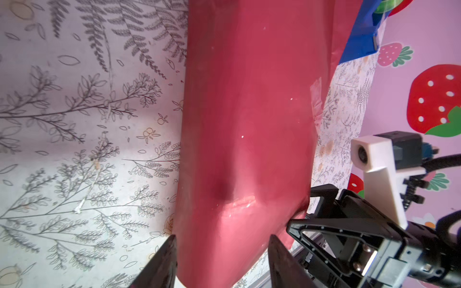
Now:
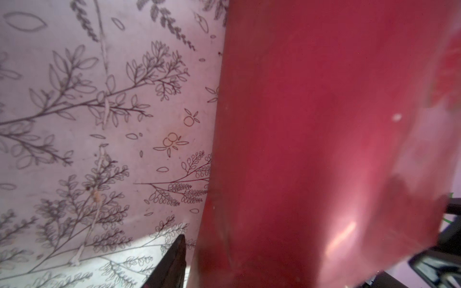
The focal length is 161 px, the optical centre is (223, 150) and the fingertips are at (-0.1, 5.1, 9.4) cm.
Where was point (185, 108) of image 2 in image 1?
[159, 113]
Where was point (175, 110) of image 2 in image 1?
[152, 114]
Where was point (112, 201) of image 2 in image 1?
[106, 170]
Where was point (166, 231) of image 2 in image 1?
[142, 196]
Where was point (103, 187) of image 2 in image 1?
[102, 159]
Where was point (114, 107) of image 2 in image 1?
[114, 109]
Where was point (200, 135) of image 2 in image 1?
[168, 131]
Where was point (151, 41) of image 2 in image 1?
[139, 73]
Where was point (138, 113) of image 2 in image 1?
[128, 114]
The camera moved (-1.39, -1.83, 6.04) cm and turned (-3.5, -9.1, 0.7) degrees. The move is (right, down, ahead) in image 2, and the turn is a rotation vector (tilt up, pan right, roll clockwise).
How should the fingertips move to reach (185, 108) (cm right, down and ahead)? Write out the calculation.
Same point in image 1: (159, 113)
Lens distortion: small
Corrected for the turn = (159, 113) rotated by (3.5, 9.1, -0.7) degrees = (186, 105)
Parallax in y = 105 − 108 = -3 px, too small to triangulate
Estimated depth ≈ 9.3 cm
Right of the camera = (x − centre x) × depth / focal length = (185 − 223) × 9.3 / 161 = -2.2 cm
Down from the camera = (y − centre y) × depth / focal length = (108 − 150) × 9.3 / 161 = -2.4 cm
From the fingertips = (right, down, depth) − fingertips = (-2.2, -2.4, 9.3) − (-0.1, 5.1, 9.4) = (-2.1, -7.5, -0.1) cm
Between the fingers? no
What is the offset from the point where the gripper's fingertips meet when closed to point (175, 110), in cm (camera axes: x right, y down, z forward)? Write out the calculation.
Same point in image 1: (152, 114)
Lens distortion: small
Corrected for the turn = (152, 114) rotated by (3.5, 9.1, -0.7) degrees = (180, 106)
Parallax in x = 180 − 175 = 5 px, too small to triangulate
Estimated depth ≈ 9.0 cm
Right of the camera = (x − centre x) × depth / focal length = (175 − 223) × 9.0 / 161 = -2.7 cm
Down from the camera = (y − centre y) × depth / focal length = (110 − 150) × 9.0 / 161 = -2.2 cm
From the fingertips = (right, down, depth) − fingertips = (-2.7, -2.2, 9.0) − (-0.1, 5.1, 9.4) = (-2.6, -7.3, -0.4) cm
Between the fingers? no
